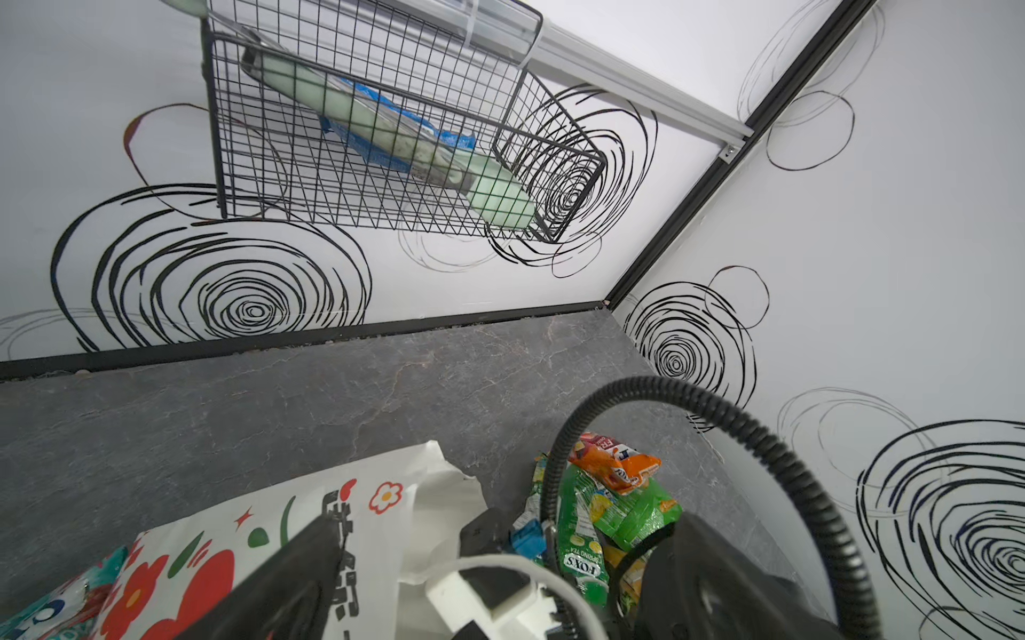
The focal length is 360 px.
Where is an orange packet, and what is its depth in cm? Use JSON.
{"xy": [624, 470], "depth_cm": 48.6}
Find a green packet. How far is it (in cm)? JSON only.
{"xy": [628, 516], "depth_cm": 49.8}
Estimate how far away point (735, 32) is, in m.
0.501
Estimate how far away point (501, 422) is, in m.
0.559
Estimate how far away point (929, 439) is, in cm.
52.8
